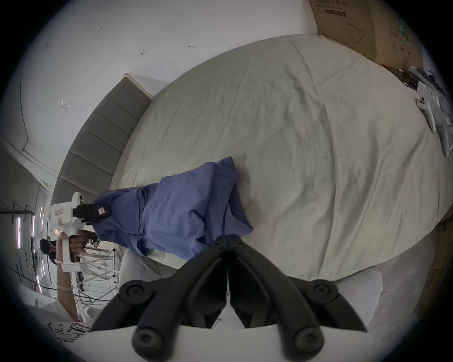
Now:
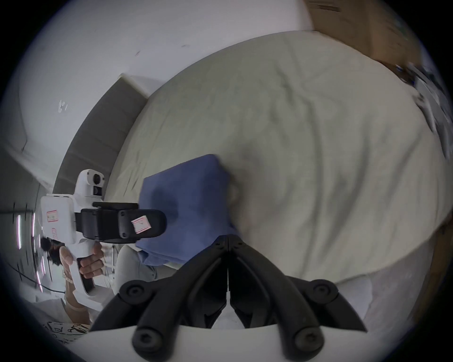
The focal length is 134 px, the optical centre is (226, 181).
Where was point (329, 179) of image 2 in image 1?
[342, 178]
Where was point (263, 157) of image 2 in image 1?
[278, 157]
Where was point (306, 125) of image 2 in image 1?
[317, 126]
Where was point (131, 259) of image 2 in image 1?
[136, 262]
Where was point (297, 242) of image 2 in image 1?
[314, 238]
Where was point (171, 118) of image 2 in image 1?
[179, 118]
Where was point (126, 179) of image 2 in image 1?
[131, 179]
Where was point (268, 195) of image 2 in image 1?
[285, 193]
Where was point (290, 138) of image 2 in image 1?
[303, 139]
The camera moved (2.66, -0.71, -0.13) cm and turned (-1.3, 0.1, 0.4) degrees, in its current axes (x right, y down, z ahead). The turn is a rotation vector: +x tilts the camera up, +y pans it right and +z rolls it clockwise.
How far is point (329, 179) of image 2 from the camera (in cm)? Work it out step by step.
In image 1: (342, 178)
Lens distortion: too large to triangulate
Depth ~ 15.1 cm
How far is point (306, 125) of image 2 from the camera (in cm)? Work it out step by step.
In image 1: (317, 126)
Lens distortion: too large to triangulate
Depth ~ 19.3 cm
